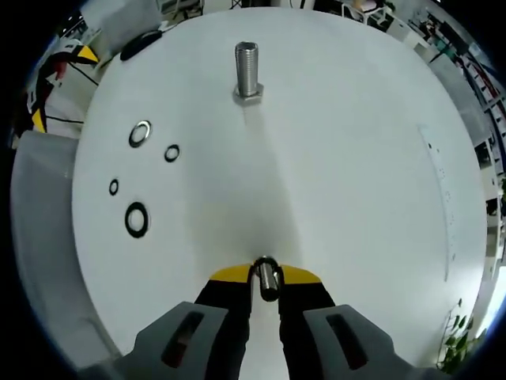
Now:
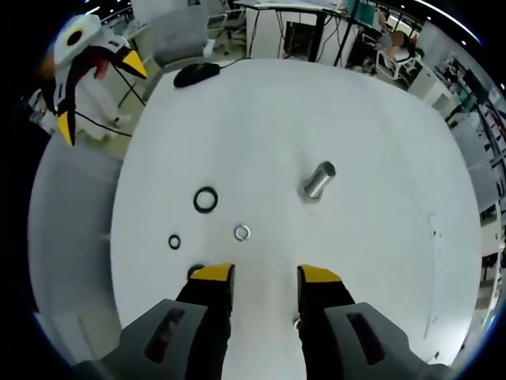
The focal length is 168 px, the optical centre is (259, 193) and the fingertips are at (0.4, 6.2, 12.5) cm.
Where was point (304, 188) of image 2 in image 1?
[238, 89]
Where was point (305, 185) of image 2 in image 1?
[238, 86]
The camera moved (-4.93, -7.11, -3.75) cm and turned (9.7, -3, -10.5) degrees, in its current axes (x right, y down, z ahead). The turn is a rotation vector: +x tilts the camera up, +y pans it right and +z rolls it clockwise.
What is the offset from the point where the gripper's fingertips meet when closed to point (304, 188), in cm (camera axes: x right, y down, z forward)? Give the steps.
Same point in image 1: (238, 89)
Lens distortion: too large to triangulate
Depth ~ 19.5 cm
Right of the camera ~ 5.4 cm
Down from the camera ~ -0.7 cm
From the fingertips = (right, down, depth) - fingertips = (5.4, -0.7, 19.5) - (0.4, 6.2, 12.5) = (5.0, -6.9, 7.0) cm
Would closing now pinch that exact spot? no
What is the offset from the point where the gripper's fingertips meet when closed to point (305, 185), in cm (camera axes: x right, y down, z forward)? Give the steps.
Same point in image 1: (238, 86)
Lens distortion: too large to triangulate
Depth ~ 19.4 cm
Right of the camera ~ 5.5 cm
Down from the camera ~ -1.0 cm
From the fingertips = (right, down, depth) - fingertips = (5.5, -1.0, 19.4) - (0.4, 6.2, 12.5) = (5.1, -7.2, 6.9) cm
Would closing now pinch that exact spot? no
